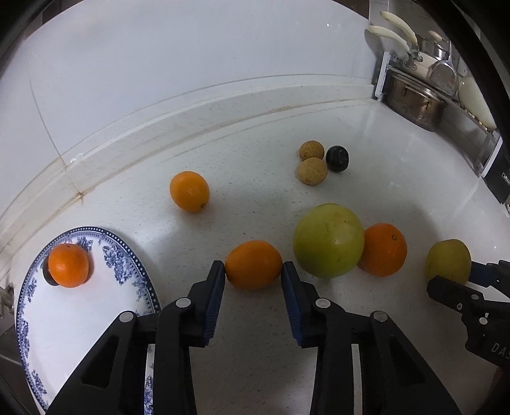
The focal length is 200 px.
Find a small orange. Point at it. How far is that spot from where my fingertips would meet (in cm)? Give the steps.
Where the fingertips would meet: at (252, 267), depth: about 13.1 cm
Small orange: at (254, 265), depth: about 10.8 cm
Forward = object depth - fingertip depth = 10.8 - 13.1 = -2.3 cm
Right of the fingertips: about 0.1 cm
Down from the fingertips: about -0.7 cm
Straight-line distance = sqrt(forward^2 + right^2 + down^2) = sqrt((-2.3)^2 + 0.1^2 + (-0.7)^2) = 2.4 cm
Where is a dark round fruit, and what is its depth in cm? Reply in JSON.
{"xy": [337, 158], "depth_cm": 18.3}
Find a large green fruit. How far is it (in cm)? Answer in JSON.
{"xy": [328, 240], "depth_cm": 10.3}
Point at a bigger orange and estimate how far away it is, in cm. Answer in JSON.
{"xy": [384, 250], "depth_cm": 10.6}
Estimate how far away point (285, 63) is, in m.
0.246
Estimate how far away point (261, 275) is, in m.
0.108
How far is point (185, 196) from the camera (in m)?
0.148
